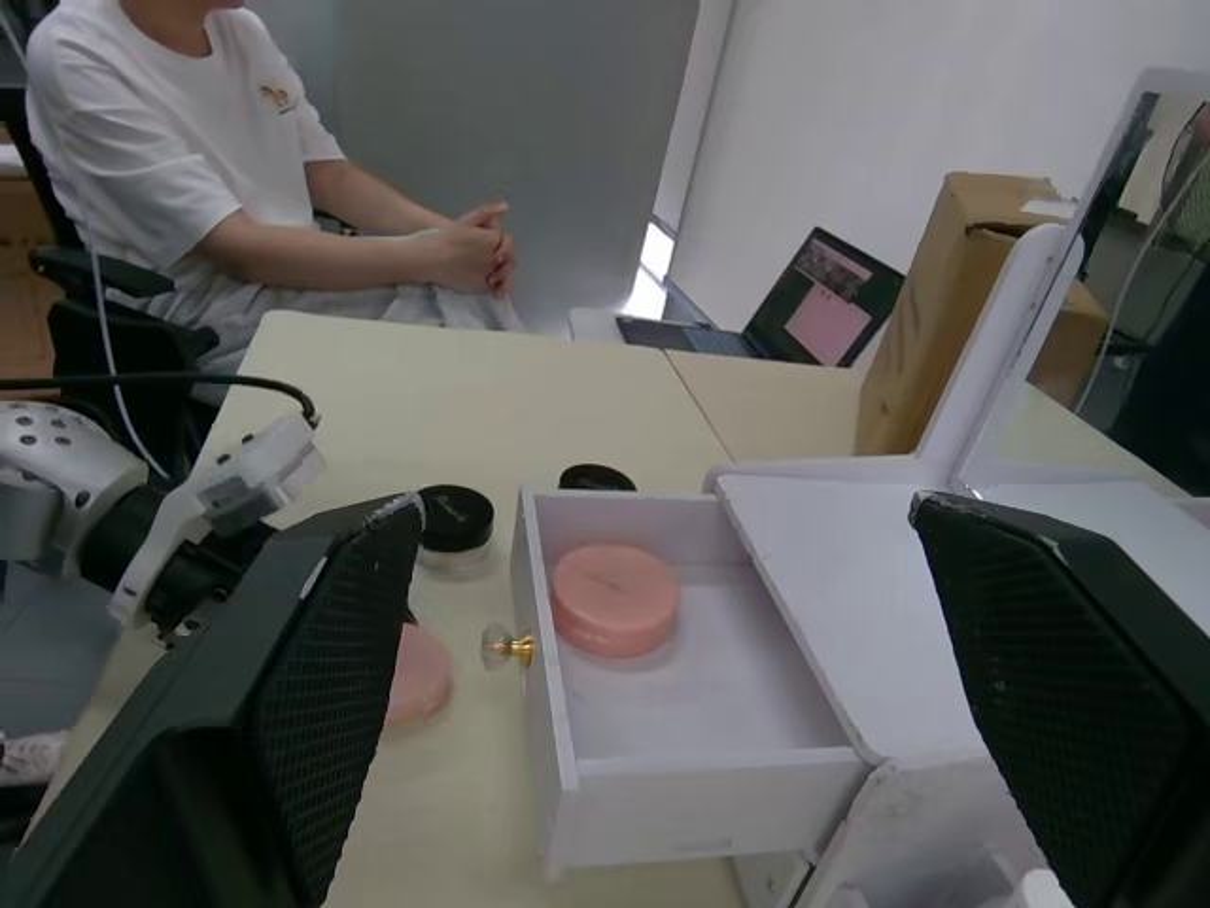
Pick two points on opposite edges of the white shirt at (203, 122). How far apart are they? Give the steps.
True size ≈ 35.2 cm
Edges: (64, 208), (291, 69)
Apparent size = sqrt((291 - 64)^2 + (208 - 69)^2) = 266 px
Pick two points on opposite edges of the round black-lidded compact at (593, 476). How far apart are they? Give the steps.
True size ≈ 4.4 cm
Edges: (562, 476), (630, 478)
Apparent size = sqrt((630 - 562)^2 + (478 - 476)^2) = 68 px
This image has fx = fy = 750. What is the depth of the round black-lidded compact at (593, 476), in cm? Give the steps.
Distance = focal length * true size / apparent size = 750 * 4.4 / 68 = 48.5 cm
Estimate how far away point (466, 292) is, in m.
1.03
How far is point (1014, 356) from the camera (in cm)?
32.7
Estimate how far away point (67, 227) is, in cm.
92.4
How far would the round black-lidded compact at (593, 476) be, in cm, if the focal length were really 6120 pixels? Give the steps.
Distance = focal length * true size / apparent size = 6120 * 4.4 / 68 = 396.0 cm
